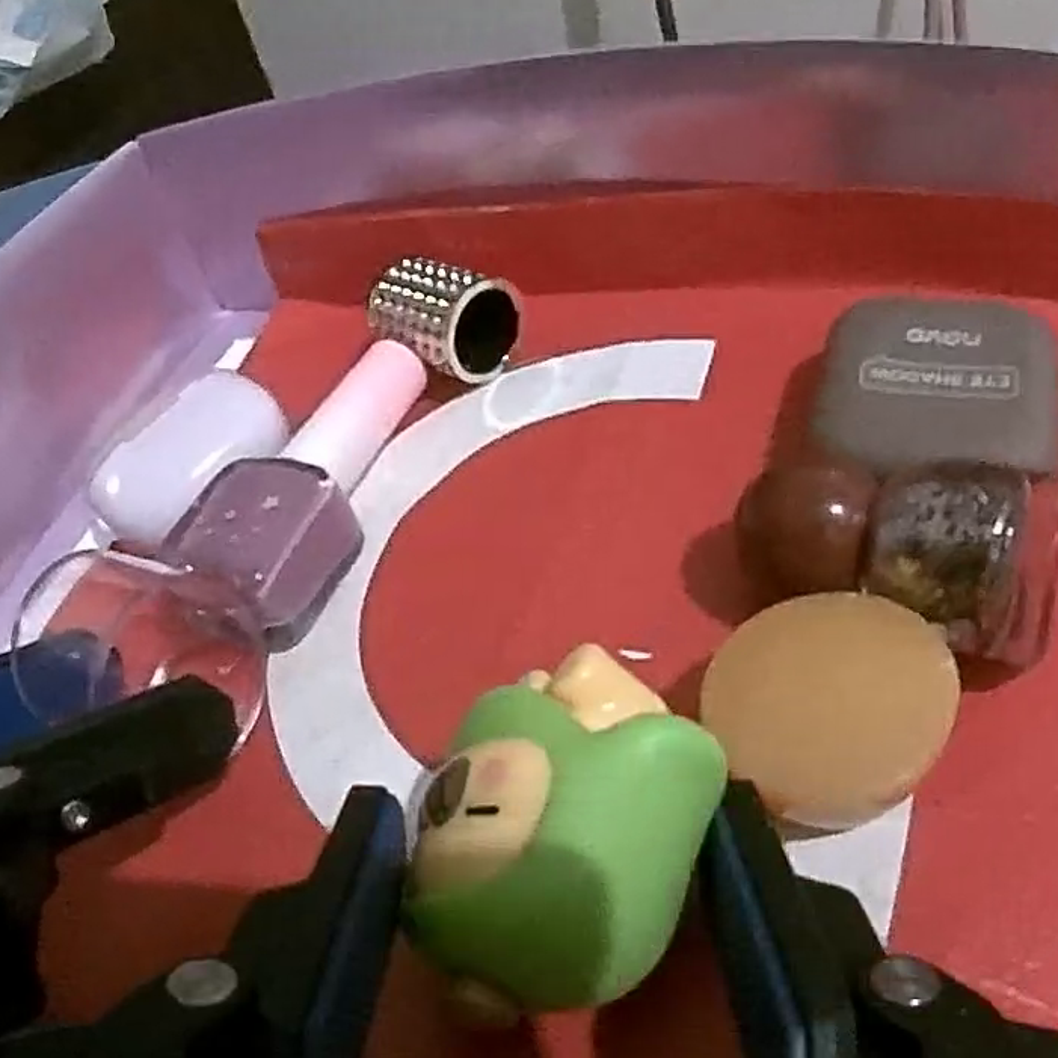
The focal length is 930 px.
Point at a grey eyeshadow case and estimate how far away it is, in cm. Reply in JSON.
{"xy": [925, 381], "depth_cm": 15.5}
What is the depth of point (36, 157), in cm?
91.3
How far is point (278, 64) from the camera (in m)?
1.329
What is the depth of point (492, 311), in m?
0.213
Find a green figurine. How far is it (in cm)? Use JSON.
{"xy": [565, 809], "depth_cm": 10.2}
